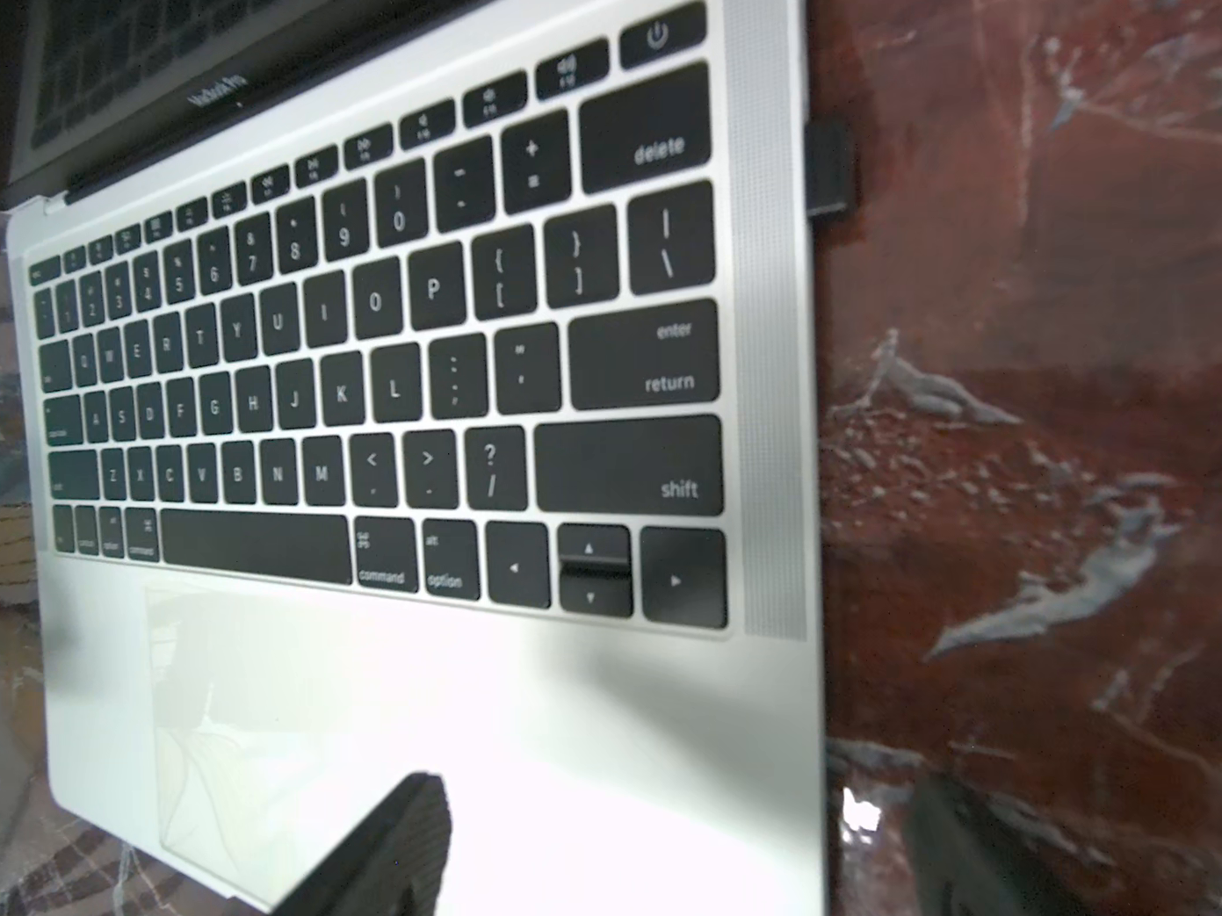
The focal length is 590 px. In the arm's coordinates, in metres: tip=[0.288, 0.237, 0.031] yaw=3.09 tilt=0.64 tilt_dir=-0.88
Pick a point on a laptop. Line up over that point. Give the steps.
Laptop: at (622, 704)
Where the gripper would land: (709, 767)
Error right in the picture ≈ -0.017 m
Error up in the picture ≈ 0.008 m
Picture right, in the arm's axes = (cos(yaw), sin(yaw)) = (cos(3.09), sin(3.09)) = (-0.999, 0.052)
Picture up, in the arm's axes = (-sin(yaw), cos(yaw)) = (-0.052, -0.999)
Move = error right × picture right + error up × picture up = -0.017 × (-0.999, 0.052) + 0.008 × (-0.052, -0.999) = (0.017, -0.009) m
Target = tip + move = (0.288, 0.237) + (0.017, -0.009) = (0.305, 0.228) m
Length of the move = √(0.017² + (-0.009)²) = 0.019 m
Lined up to begin with (within 0.02 m)? 0.019 < 0.02, so yes
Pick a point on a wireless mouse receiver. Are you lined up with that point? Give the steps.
Wireless mouse receiver: at (829, 170)
Where the gripper would land: (709, 767)
Error right in the picture ≈ 0.021 m
Error up in the picture ≈ 0.094 m
Picture right, in the arm's axes = (cos(yaw), sin(yaw)) = (cos(3.09), sin(3.09)) = (-0.999, 0.052)
Picture up, in the arm's axes = (-sin(yaw), cos(yaw)) = (-0.052, -0.999)
Move = error right × picture right + error up × picture up = 0.021 × (-0.999, 0.052) + 0.094 × (-0.052, -0.999) = (-0.026, -0.093) m
Target = tip + move = (0.288, 0.237) + (-0.026, -0.093) = (0.262, 0.144) m
Length of the move = √((-0.026)² + (-0.093)²) = 0.097 m
Lined up (within 0.02 m)? 0.097 ≥ 0.02, so no
